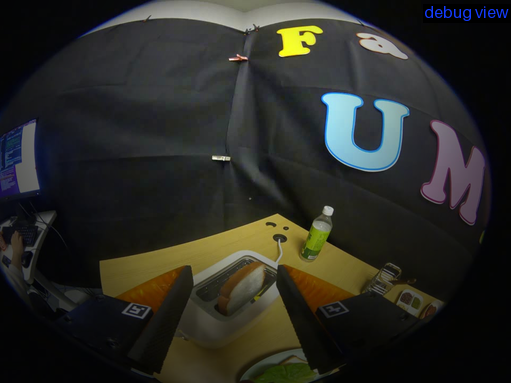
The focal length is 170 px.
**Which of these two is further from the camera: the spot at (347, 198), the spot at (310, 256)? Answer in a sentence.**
Of the spot at (347, 198) and the spot at (310, 256), the one with the larger depth is the spot at (347, 198).

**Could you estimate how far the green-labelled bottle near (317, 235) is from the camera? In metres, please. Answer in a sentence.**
Along the camera's viewing axis, the green-labelled bottle near (317, 235) is 0.462 meters out.

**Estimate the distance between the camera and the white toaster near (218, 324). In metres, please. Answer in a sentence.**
Measured from the camera, the white toaster near (218, 324) is 0.149 meters away.

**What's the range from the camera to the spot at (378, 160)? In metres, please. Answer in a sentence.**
The spot at (378, 160) lies at roughly 0.464 meters from the camera.

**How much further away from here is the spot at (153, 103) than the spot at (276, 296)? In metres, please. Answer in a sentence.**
The depth gap between the spot at (276, 296) and the farther spot at (153, 103) is 0.331 meters.

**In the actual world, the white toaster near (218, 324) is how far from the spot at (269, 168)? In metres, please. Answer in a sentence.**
Measured in 3D, the distance from the white toaster near (218, 324) to the spot at (269, 168) is 0.751 meters.

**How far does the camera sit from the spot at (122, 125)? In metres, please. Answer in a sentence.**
The depth at the spot at (122, 125) is 0.483 meters.

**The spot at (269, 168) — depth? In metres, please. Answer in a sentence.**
The range from the camera to the spot at (269, 168) is 0.823 meters.

